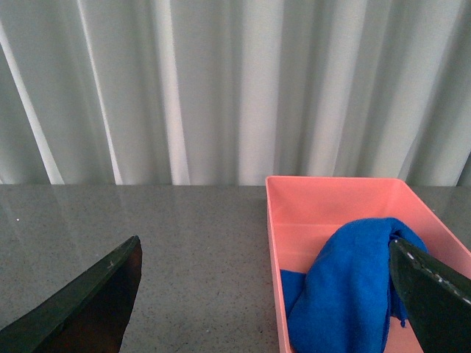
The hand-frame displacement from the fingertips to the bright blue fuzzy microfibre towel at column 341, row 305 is 11.8 cm to the right, 23.6 cm down and 15.1 cm forward.
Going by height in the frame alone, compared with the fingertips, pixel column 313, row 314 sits lower.
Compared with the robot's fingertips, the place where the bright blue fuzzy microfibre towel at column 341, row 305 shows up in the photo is lower.
